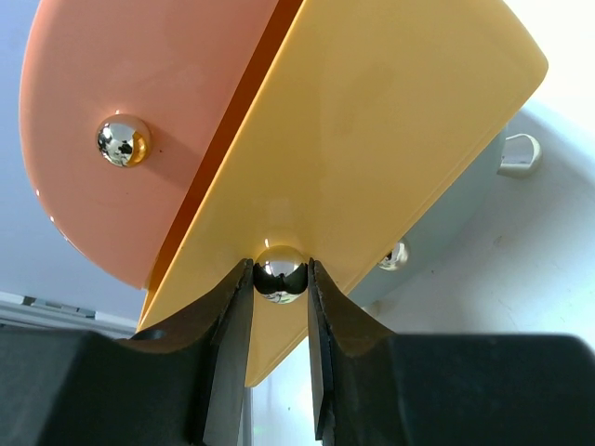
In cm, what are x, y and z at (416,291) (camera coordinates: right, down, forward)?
(8.6, 4.5, 26.2)

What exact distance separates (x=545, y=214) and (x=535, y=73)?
112 mm

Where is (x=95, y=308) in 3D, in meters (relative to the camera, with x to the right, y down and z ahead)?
(-0.429, 0.170, 0.765)

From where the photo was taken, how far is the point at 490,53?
108mm

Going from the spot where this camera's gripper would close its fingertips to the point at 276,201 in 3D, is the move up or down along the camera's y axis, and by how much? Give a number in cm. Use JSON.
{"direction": "up", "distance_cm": 2.7}

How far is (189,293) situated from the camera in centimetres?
16.0

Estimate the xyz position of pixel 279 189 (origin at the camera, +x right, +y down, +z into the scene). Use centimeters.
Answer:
(-0.7, -1.4, 13.1)

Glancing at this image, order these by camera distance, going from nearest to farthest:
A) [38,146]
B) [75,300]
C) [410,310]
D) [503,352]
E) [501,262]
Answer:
[503,352] → [38,146] → [501,262] → [410,310] → [75,300]

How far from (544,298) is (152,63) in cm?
21.4

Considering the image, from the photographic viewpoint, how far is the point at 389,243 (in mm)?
152

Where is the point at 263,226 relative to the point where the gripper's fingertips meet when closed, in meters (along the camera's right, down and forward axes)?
(-0.007, -0.017, -0.009)

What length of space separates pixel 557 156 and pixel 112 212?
0.25 meters

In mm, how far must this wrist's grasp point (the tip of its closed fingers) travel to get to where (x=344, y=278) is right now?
31

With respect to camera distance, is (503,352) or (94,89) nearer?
(503,352)

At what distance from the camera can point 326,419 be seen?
66 millimetres

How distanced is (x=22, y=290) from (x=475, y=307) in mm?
833

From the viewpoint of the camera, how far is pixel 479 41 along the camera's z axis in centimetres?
10.6

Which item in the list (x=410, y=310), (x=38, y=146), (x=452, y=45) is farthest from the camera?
(x=410, y=310)

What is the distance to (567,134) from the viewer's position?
0.20 m

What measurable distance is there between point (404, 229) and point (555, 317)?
9.8 centimetres

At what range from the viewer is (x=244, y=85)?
0.493 ft

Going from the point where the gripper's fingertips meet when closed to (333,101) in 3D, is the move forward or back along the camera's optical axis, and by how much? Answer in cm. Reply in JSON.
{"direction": "back", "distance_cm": 3.6}

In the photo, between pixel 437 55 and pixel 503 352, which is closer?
pixel 503 352

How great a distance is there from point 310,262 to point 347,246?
1.7cm

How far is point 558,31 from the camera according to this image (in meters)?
0.23

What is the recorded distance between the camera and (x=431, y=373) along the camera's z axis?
1.25 inches

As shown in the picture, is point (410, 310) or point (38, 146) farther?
point (410, 310)
